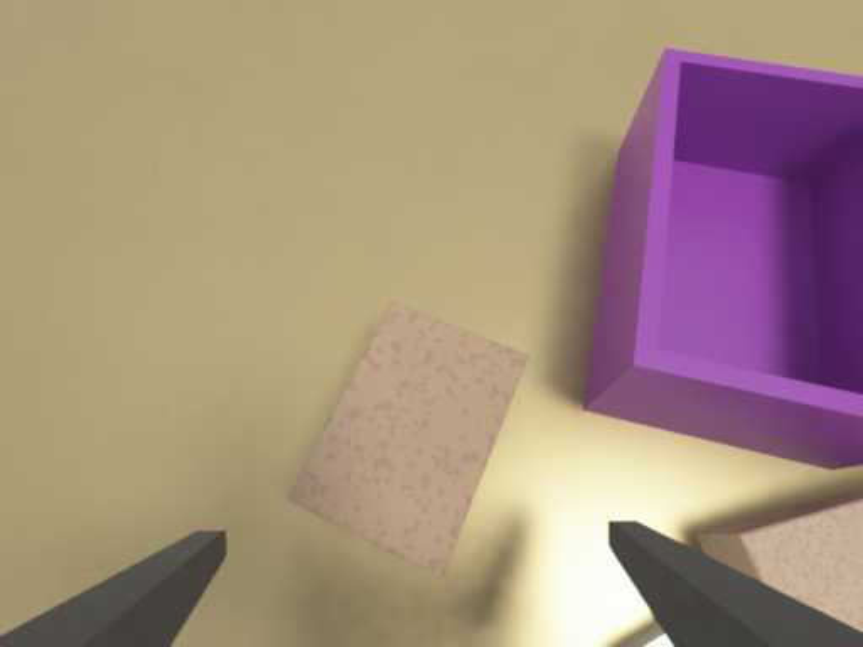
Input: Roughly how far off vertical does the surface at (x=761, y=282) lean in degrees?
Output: 90 deg
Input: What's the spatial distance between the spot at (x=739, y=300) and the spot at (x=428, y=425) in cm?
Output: 14.9 centimetres
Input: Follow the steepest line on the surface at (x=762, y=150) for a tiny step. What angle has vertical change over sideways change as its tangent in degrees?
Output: 90 deg
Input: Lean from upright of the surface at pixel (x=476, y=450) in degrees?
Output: 90 deg
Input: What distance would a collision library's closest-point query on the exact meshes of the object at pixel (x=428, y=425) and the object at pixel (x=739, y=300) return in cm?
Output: 2.9 centimetres
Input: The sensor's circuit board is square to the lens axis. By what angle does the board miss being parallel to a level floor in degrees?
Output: 24 deg
